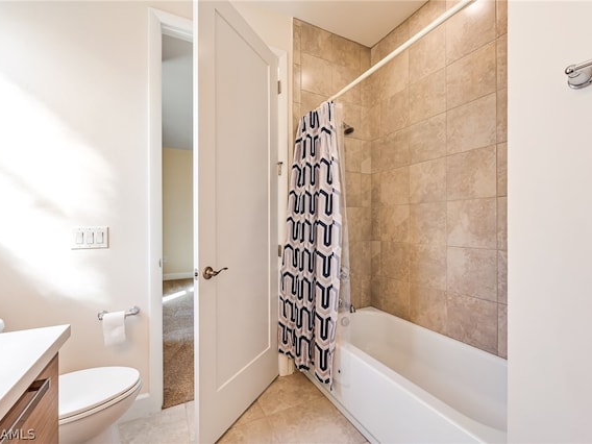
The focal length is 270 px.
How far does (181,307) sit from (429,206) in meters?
3.22

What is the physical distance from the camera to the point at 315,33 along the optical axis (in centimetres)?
205

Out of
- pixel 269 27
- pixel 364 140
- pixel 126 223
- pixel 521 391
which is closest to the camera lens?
pixel 521 391

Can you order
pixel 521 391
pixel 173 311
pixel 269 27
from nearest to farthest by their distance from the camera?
pixel 521 391 < pixel 269 27 < pixel 173 311

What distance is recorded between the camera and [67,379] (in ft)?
4.17

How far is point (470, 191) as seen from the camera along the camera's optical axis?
61.0 inches

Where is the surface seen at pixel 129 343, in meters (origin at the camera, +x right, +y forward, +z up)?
(-0.96, 1.53, -0.70)

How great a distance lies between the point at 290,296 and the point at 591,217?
1478mm

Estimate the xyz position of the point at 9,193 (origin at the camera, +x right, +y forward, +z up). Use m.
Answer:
(-1.41, 1.30, 0.14)

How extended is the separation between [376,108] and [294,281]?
156cm

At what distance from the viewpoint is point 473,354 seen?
1.51m

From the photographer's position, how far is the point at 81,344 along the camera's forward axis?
144 centimetres

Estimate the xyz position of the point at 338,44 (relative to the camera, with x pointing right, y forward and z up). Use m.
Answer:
(0.34, 2.16, 1.44)

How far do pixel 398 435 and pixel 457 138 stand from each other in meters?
1.61

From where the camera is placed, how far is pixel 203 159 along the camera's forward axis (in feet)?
4.11

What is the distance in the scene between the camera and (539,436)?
2.37 feet

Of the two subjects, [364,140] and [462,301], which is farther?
[364,140]

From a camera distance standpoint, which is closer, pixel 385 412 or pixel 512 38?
pixel 512 38

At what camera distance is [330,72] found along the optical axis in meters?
2.12

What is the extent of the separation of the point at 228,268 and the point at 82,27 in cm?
151

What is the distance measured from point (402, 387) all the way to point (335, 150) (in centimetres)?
123

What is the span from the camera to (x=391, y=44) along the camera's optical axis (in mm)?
2100
